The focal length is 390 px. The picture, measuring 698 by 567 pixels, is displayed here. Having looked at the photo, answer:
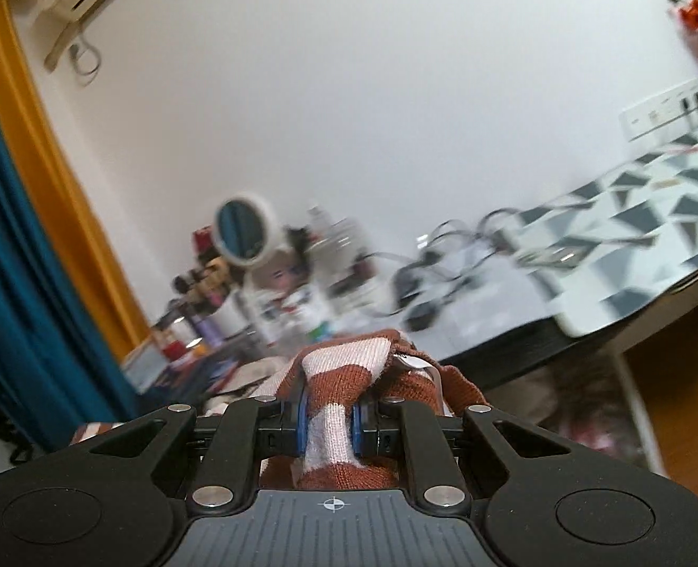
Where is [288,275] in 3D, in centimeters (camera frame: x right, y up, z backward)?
(-17.2, 2.4, -111.1)

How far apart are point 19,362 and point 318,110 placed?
0.978 metres

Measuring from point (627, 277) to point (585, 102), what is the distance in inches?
25.24

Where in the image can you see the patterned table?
(665,214)

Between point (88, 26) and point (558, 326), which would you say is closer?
point (558, 326)

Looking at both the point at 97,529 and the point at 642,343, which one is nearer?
the point at 97,529

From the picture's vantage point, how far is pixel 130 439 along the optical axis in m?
0.071

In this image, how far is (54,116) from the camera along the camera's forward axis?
1.029m

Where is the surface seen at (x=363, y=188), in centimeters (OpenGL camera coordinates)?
(4.1, 26.6, -107.7)

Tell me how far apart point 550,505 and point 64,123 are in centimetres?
158.2

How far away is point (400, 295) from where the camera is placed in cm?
103.3

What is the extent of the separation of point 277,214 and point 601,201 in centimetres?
91.3

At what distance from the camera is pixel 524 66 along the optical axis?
0.903 m

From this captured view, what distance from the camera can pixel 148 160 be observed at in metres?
1.105

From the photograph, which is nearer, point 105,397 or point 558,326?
point 558,326

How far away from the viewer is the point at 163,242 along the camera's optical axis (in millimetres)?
1204

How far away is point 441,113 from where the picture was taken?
0.981m

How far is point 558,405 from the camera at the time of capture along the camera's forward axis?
3.106 ft
